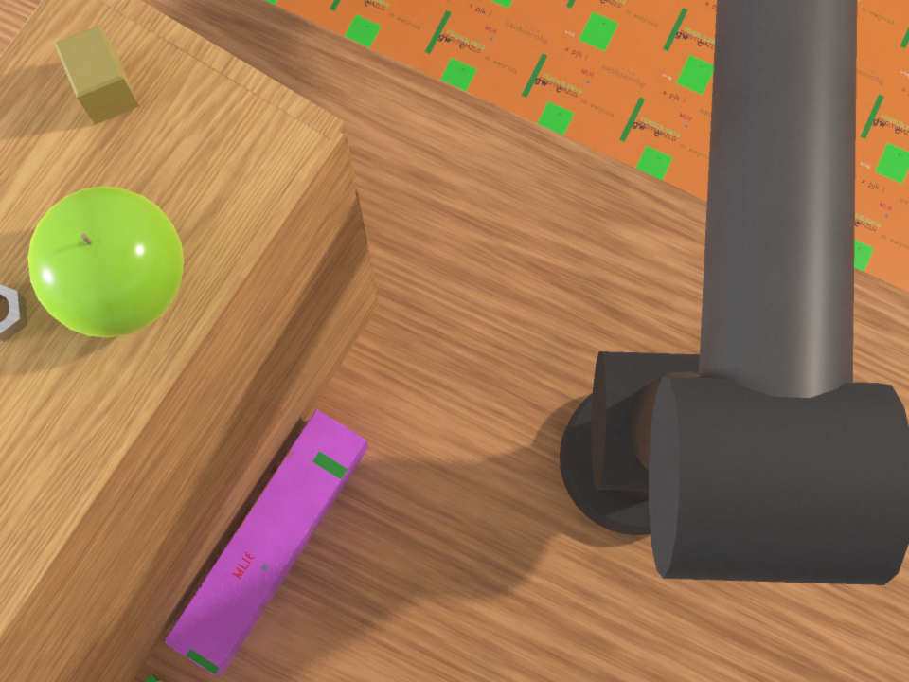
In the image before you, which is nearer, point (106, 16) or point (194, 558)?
point (106, 16)

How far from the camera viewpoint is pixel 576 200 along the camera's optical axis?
3.706 feet

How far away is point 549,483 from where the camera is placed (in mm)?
1079

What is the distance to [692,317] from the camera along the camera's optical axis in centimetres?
110.9

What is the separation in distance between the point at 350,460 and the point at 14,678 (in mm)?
355

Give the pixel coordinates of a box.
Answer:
[267,544]

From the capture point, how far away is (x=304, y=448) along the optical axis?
1.044 m

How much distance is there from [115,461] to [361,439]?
0.367 meters

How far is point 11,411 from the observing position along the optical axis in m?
0.698

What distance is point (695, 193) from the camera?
2.031 metres

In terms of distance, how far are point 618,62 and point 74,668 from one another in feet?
4.787

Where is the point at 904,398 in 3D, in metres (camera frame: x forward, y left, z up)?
(1.096, -0.360, -0.046)

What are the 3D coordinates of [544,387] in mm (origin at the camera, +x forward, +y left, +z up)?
(1095, -72, -38)

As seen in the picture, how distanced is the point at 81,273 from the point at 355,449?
16.82 inches

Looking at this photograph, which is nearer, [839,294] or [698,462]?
[698,462]

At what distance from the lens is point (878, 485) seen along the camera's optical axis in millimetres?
573

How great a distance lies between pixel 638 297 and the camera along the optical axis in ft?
3.648

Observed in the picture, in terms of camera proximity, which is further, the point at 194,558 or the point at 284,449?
the point at 284,449
